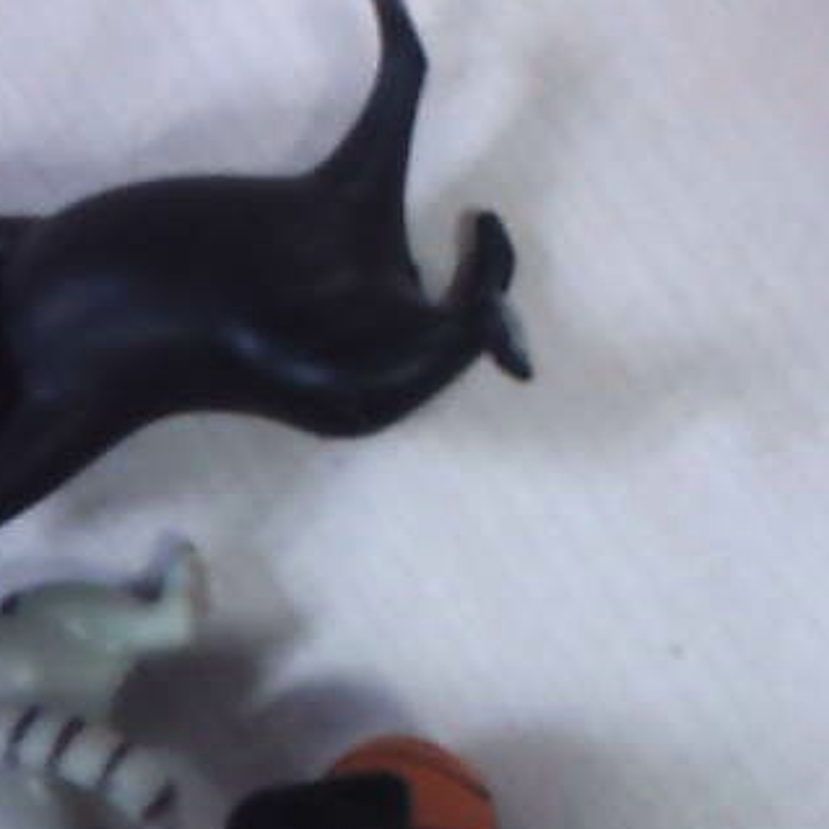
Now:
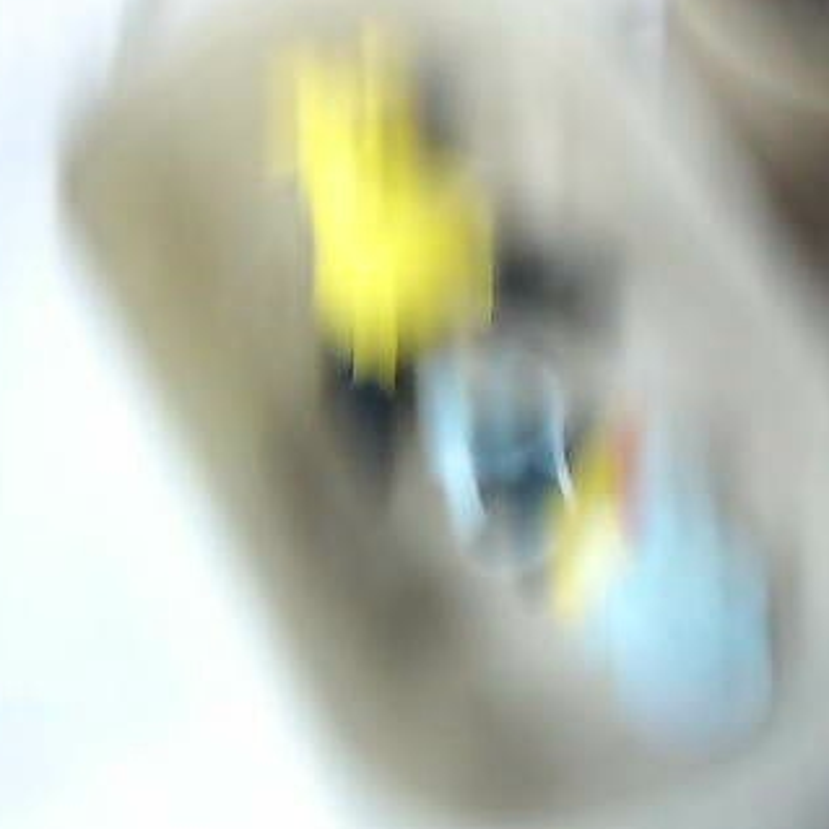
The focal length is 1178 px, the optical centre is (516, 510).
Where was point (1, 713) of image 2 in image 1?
out of view
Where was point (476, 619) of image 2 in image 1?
out of view
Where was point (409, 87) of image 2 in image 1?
out of view
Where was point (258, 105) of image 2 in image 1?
out of view
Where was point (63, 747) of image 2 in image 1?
out of view
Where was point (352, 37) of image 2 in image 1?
out of view
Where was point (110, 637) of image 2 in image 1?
out of view
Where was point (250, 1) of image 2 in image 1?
out of view
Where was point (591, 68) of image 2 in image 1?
out of view
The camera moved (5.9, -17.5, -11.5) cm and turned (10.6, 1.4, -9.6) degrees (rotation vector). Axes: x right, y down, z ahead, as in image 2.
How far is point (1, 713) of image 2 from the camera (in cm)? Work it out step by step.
Same point in image 1: out of view, so can't triangulate
Depth ≈ 24.5 cm
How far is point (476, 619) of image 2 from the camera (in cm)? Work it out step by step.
Same point in image 1: out of view, so can't triangulate
Depth ≈ 23.5 cm
